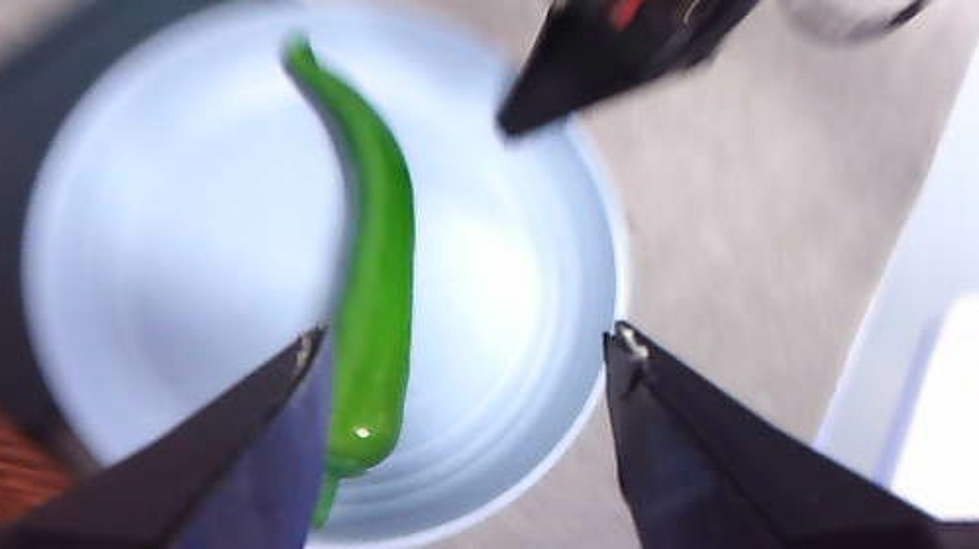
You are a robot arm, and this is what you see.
side shift to align with the plate near column 185, row 220 (inches):
5 left
measured fingertip distance to the pepper near column 375, row 299 (inches):
8
end effector to the plate near column 185, row 220 axial (inches):
9
